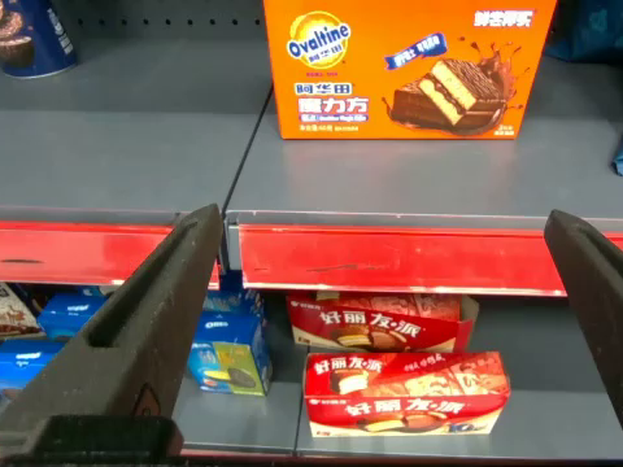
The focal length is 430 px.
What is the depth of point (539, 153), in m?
0.322
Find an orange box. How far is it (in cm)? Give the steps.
Position in the image: (406, 68)
Edge pixels: (271, 70), (536, 70)
Size in pixels = 536 − 271 = 265 px
True size ≈ 18.5 cm
Distance = focal length × true size / size in pixels = 430 × 18.5 / 265 = 30.0 cm
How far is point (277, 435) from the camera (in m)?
0.556
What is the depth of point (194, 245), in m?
0.105
